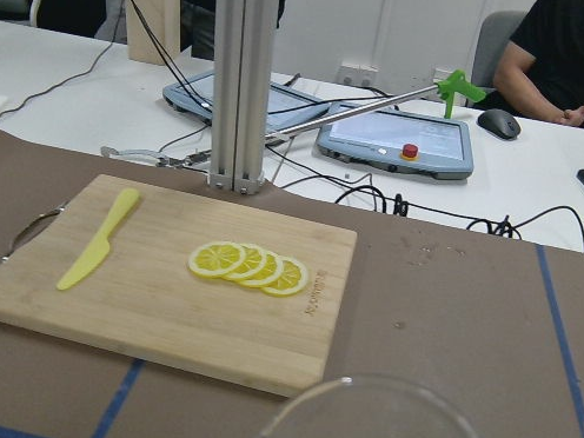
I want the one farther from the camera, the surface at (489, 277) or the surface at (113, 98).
The surface at (113, 98) is the farther one.
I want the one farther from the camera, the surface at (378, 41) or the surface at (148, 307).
The surface at (378, 41) is the farther one.
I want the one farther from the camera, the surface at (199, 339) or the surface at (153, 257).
The surface at (153, 257) is the farther one.
